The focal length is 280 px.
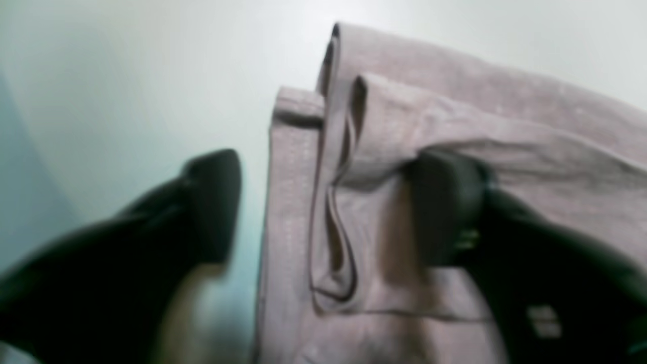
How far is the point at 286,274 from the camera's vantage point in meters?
0.101

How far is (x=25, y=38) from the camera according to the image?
99 mm

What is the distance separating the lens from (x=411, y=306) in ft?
0.347

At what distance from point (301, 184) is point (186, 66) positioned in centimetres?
6.6

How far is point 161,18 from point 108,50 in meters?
0.023

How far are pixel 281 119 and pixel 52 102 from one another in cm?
8.7

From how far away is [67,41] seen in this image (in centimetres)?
10.1

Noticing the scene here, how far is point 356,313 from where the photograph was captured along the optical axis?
10.4 centimetres

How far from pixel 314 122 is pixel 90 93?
86 mm

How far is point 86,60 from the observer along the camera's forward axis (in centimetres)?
10.2

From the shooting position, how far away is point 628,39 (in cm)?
13.5

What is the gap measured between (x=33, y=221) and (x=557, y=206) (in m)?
0.219

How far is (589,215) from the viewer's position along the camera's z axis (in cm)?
12.5

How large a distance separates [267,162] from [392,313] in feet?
0.246

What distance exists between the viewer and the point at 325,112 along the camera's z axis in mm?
100

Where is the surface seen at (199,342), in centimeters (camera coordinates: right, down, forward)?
(-5.5, 6.7, 11.7)

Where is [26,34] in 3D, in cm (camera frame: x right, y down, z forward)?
(-11.3, -5.6, 9.9)

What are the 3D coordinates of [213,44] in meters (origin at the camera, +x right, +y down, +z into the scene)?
(-0.046, -0.055, 0.108)
